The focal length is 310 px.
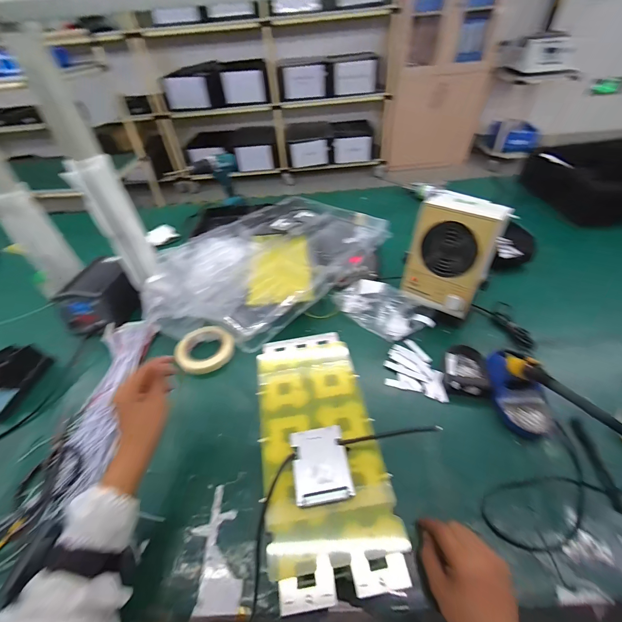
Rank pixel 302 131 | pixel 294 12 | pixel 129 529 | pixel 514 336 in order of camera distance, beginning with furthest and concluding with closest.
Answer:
pixel 302 131 → pixel 294 12 → pixel 514 336 → pixel 129 529

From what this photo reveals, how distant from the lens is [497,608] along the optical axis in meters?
0.335

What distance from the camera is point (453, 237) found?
0.588 m

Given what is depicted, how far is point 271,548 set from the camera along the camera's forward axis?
1.005ft

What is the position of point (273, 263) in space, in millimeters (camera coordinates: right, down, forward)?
(-90, -114, 750)

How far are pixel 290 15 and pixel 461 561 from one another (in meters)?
2.870

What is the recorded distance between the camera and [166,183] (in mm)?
2520

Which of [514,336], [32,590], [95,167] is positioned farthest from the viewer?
[514,336]

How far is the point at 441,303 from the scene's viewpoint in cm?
63.5

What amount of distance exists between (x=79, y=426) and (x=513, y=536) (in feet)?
2.314

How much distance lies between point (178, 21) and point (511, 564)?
2.997 m

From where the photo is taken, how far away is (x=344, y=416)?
1.332 ft

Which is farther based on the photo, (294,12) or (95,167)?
(294,12)

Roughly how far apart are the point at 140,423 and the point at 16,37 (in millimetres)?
592

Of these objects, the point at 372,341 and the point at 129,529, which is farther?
the point at 372,341

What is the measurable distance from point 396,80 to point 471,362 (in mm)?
2523

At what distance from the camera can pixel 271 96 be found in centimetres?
238.3

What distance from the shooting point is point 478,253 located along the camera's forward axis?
0.562 metres

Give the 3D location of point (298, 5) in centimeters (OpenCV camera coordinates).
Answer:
(-8.3, -201.8, 204.3)

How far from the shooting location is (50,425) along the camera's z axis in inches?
22.18

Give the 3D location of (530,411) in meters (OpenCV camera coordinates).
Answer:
(0.374, 0.171, 0.527)

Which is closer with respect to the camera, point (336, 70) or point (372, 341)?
point (372, 341)

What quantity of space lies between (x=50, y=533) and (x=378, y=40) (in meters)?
2.896
